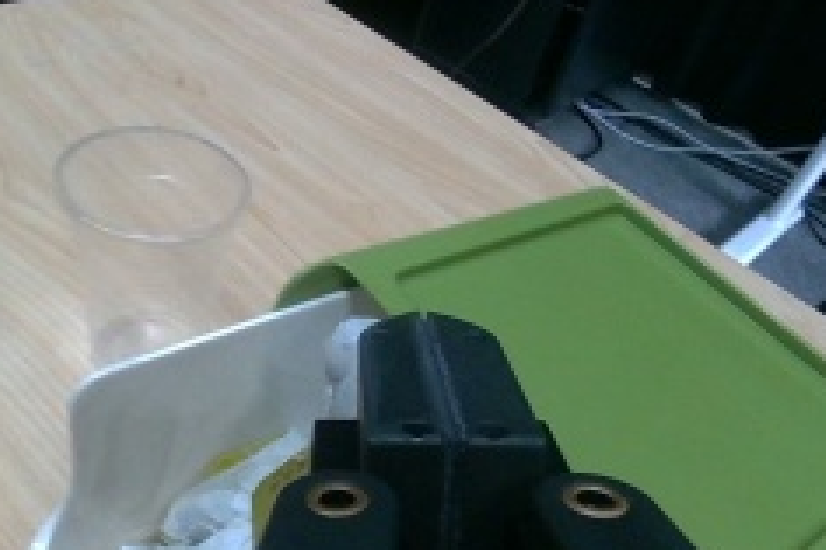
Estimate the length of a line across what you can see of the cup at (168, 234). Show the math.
Real size ≈ 5.9 cm
Edges: (78, 253), (236, 221)
Apparent size = sqrt((236 - 78)^2 + (253 - 221)^2) = 161 px
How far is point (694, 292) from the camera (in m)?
0.248
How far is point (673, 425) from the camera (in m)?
0.201
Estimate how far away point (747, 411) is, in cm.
21.2
